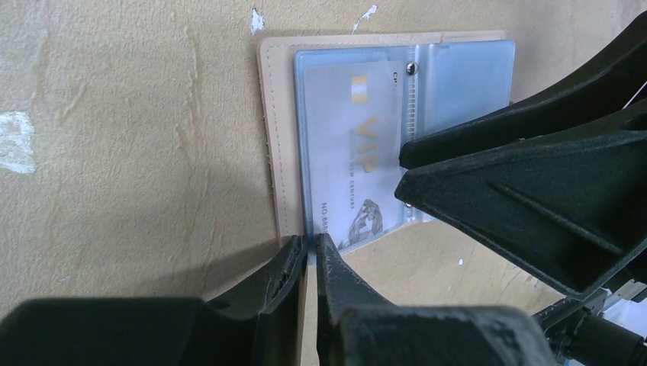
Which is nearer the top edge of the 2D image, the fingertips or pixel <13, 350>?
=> the fingertips
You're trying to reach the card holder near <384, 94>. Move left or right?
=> right
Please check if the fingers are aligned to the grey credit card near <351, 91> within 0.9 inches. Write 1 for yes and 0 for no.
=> 0
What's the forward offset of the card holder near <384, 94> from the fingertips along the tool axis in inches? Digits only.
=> 2.0
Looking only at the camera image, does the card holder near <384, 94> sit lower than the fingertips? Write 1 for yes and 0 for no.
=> 0
